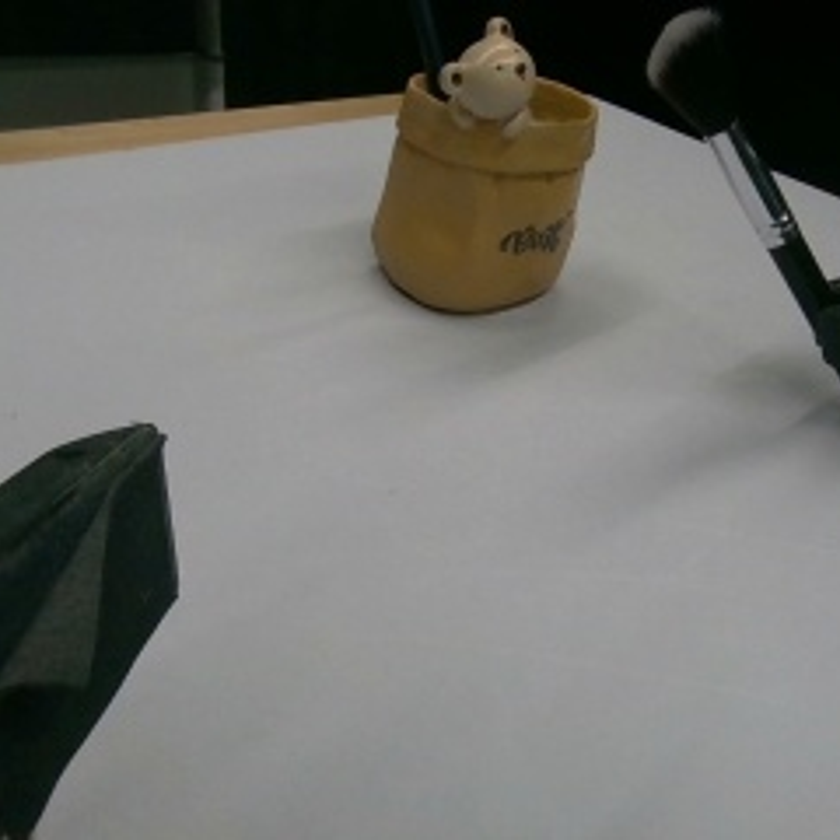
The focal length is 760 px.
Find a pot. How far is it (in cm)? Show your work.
Location: (481, 194)
Endpoints: (393, 147), (578, 189)
Span in pixels = sqrt((578 - 393)^2 + (189 - 147)^2) = 190 px
Actual span: about 7.4 cm
Depth = focal length * actual span / span in pixels = 760 * 7.4 / 190 = 29.6 cm
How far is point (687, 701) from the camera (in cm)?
18.3
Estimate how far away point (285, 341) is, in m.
0.28
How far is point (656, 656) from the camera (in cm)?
19.2
